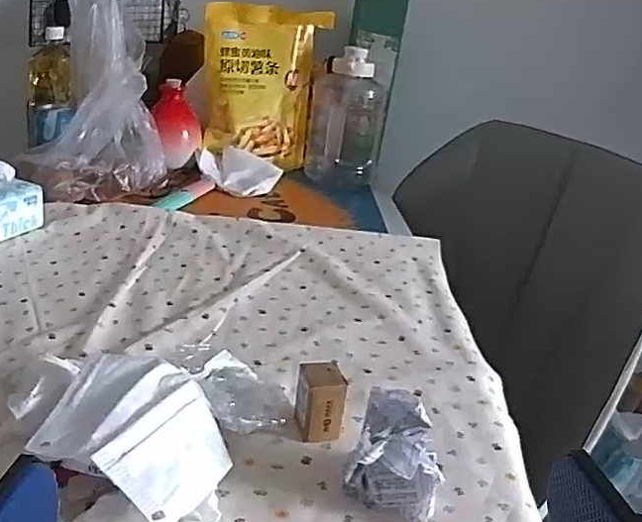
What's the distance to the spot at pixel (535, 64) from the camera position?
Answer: 1154 millimetres from the camera.
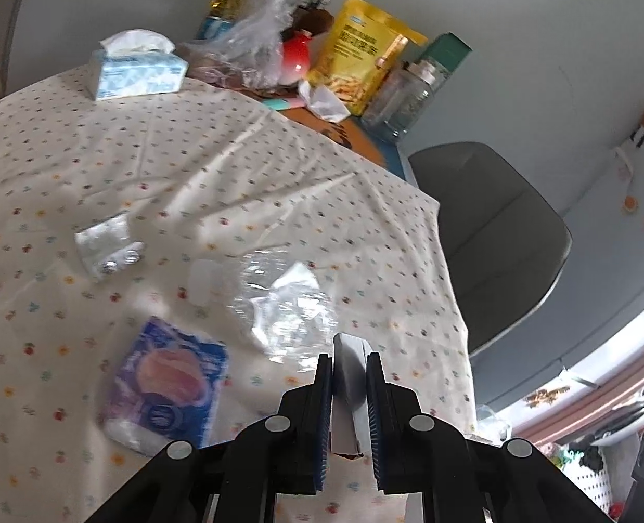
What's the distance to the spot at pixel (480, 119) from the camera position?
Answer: 867 millimetres from the camera.
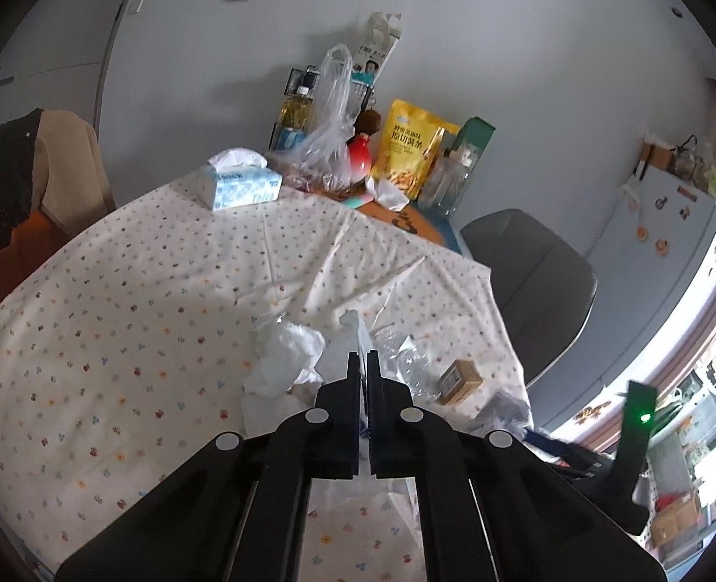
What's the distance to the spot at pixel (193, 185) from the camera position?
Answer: 469 millimetres from the camera.
